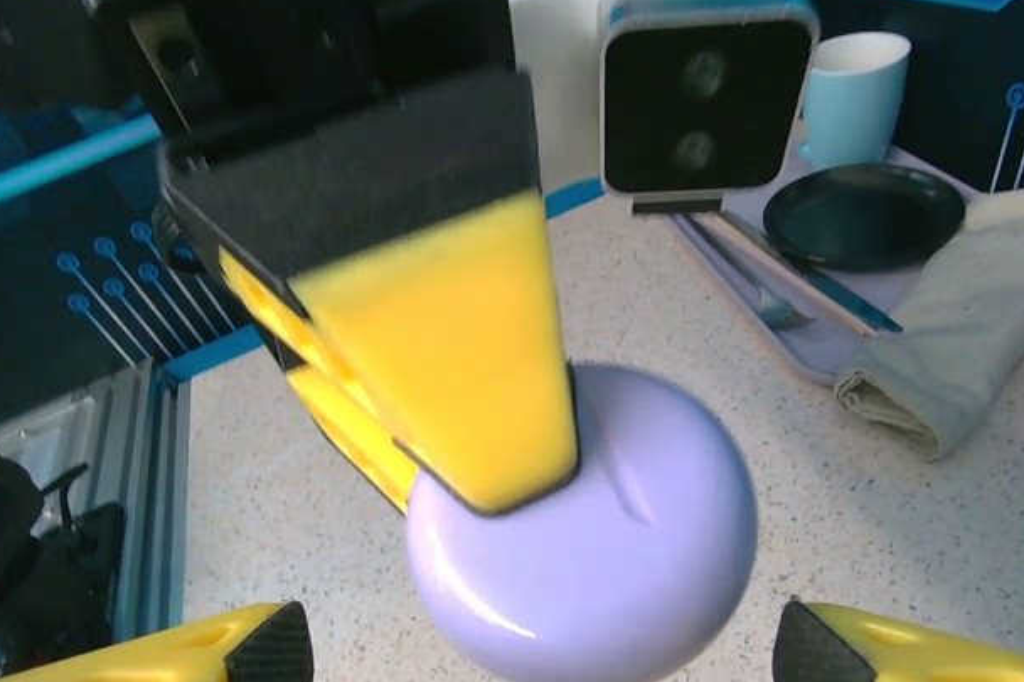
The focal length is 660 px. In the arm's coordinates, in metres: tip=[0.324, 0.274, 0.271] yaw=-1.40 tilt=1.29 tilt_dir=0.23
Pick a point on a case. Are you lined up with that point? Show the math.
Case: pixel (613, 539)
Going straight down, the gripper lands at: (541, 637)
Offset right in the image ≈ 0.013 m
Offset up in the image ≈ 0.005 m
Image right, in the arm's axes = (cos(yaw), sin(yaw)) = (cos(-1.40), sin(-1.40)) = (0.170, -0.985)
Image up, in the arm's axes = (-sin(yaw), cos(yaw)) = (0.985, 0.170)
Move = offset right * image right + offset up * image up = 0.013 * (0.170, -0.985) + 0.005 * (0.985, 0.170) = (0.007, -0.012) m
Goal = tip + move = (0.324, 0.274) + (0.007, -0.012) = (0.331, 0.262) m
Distance to move = sqrt(0.007^2 + (-0.012)^2) = 0.014 m
Lined up (within 0.02 m)? 0.014 < 0.02, so yes
